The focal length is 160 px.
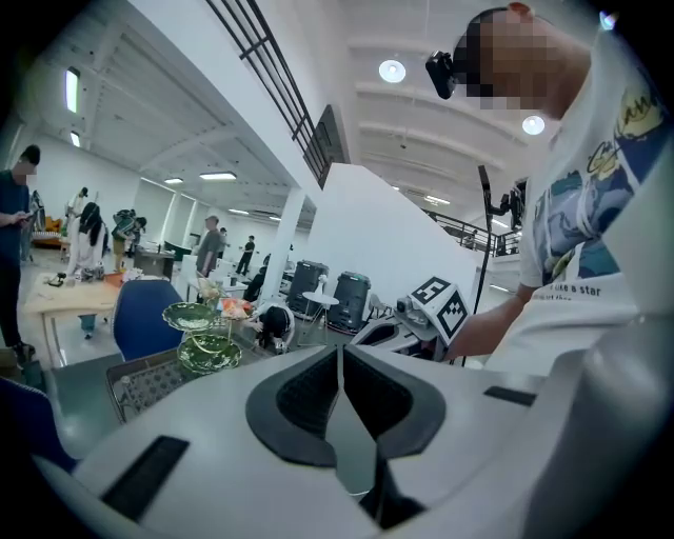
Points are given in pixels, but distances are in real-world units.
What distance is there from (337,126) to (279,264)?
161.27 inches

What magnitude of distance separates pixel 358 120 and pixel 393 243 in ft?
14.706

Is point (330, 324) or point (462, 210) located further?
point (462, 210)

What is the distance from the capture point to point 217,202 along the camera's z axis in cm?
531.3

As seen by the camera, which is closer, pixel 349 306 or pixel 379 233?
pixel 349 306

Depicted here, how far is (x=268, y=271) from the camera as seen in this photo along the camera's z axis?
282.8 cm

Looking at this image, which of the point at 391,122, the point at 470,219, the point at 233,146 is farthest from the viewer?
the point at 470,219

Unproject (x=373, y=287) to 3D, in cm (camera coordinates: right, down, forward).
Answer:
(71.8, 42.9, 333.5)

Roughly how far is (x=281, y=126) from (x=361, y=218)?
2.365 meters

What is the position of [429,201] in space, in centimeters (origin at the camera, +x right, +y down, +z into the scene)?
(441.0, -327.5, 692.8)

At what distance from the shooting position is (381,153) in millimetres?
5362

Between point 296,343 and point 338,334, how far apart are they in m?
0.888

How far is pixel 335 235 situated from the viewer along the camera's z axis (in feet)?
11.757

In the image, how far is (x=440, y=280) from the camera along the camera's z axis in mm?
230

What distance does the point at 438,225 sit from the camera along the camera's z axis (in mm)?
3168

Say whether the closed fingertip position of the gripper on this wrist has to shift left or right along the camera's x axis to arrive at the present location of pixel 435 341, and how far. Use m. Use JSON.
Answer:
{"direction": "right", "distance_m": 0.124}

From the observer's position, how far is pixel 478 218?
5.588m

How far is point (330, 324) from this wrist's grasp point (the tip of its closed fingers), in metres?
2.881

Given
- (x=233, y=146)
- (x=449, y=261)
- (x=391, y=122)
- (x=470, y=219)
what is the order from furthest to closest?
(x=470, y=219)
(x=391, y=122)
(x=449, y=261)
(x=233, y=146)

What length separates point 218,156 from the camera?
2.282 meters

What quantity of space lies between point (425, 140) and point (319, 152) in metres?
3.598

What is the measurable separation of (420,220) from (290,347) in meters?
3.484

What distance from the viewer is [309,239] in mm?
3690

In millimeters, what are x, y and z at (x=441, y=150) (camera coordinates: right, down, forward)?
(3462, -4007, 4116)

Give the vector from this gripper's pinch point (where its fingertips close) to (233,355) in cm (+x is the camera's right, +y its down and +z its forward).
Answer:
(-43.2, 29.7, 41.0)

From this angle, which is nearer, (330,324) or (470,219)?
(330,324)

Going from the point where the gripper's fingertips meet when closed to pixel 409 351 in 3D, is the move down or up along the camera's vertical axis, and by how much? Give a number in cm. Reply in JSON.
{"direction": "down", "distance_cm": 6.7}
